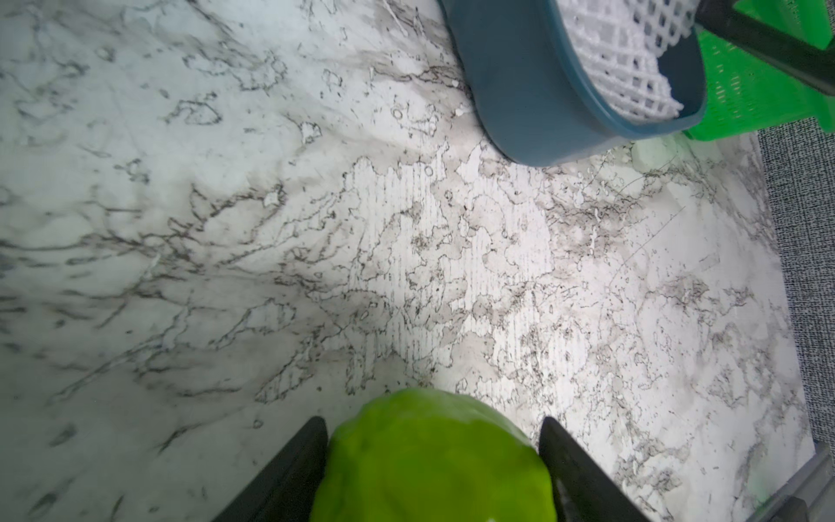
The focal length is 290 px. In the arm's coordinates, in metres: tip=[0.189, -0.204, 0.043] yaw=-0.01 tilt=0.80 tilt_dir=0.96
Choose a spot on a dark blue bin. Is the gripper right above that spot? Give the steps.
Dark blue bin: pixel (549, 120)
Where the gripper would land: (426, 431)
Gap right in the picture ≈ 0.061 m
Gap up in the picture ≈ 0.120 m
Picture right, in the arm's axes = (cos(yaw), sin(yaw)) = (cos(-0.01), sin(-0.01)) = (1.000, -0.010)
Picture up, in the arm's axes = (-sin(yaw), cos(yaw)) = (0.010, 1.000)
Move = gap right × picture right + gap up × picture up = 0.061 × (1.000, -0.010) + 0.120 × (0.010, 1.000) = (0.062, 0.119) m
New position = tip + move = (0.189, -0.204) + (0.062, 0.119) = (0.251, -0.085) m
Length of the move = √(0.062² + 0.119²) = 0.134 m
Lined up (within 0.02 m)? 0.134 ≥ 0.02, so no
